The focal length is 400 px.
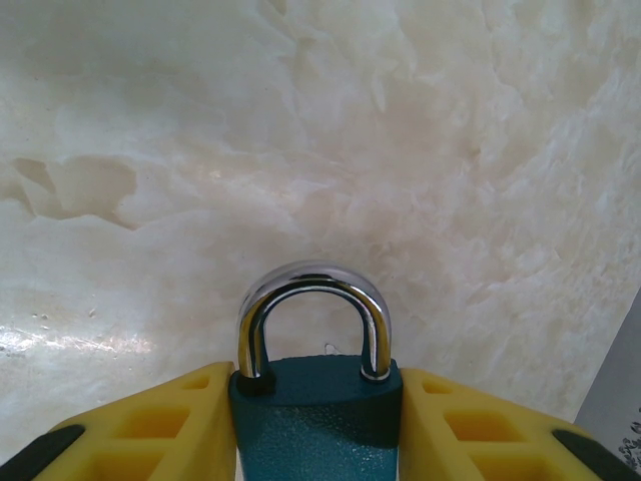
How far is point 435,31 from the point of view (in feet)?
0.684

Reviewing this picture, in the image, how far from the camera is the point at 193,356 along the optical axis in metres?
0.196

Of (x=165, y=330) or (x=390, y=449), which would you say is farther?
(x=165, y=330)

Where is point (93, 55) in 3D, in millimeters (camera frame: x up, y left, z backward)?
(67, 78, -139)

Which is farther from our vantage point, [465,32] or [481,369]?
[481,369]

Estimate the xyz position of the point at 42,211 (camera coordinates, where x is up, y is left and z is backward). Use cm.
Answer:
(1.2, 10.1, -14.5)

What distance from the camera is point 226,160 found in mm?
174

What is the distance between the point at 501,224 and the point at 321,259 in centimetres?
15.6

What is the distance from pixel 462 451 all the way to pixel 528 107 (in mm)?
271

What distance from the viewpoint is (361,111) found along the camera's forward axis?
0.660 feet

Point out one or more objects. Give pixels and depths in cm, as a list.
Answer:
- pale tabletop [451,151]: 24.2 cm

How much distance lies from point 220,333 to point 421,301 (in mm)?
141

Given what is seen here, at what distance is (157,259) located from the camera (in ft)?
0.565

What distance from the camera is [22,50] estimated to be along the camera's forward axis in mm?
129

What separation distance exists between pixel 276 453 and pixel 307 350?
147mm

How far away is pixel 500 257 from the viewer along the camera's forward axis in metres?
0.304

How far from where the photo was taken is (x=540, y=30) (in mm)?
249

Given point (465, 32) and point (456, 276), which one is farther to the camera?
point (456, 276)
